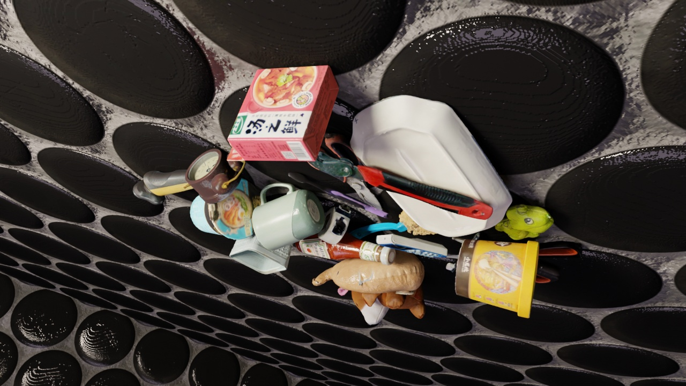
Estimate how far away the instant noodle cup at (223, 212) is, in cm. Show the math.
Edges: (191, 204), (259, 204)
Physical size ≈ 12.6 cm
Size in pixels = 259 - 191 = 68 px
Focal length ≈ 490 px
Depth = focal length × physical size / size in pixels = 490 × 12.6 / 68 = 90.8 cm
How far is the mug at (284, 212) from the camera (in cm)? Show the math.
Edges: (251, 217), (325, 217)
Physical size ≈ 13.0 cm
Size in pixels = 325 - 251 = 74 px
Depth = focal length × physical size / size in pixels = 490 × 13.0 / 74 = 86.1 cm
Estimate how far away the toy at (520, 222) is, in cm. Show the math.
Edges: (496, 224), (552, 224)
Physical size ≈ 8.7 cm
Size in pixels = 552 - 496 = 56 px
Depth = focal length × physical size / size in pixels = 490 × 8.7 / 56 = 76.1 cm
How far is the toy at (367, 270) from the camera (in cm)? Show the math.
Edges: (314, 278), (423, 278)
Physical size ≈ 21.2 cm
Size in pixels = 423 - 314 = 109 px
Depth = focal length × physical size / size in pixels = 490 × 21.2 / 109 = 95.3 cm
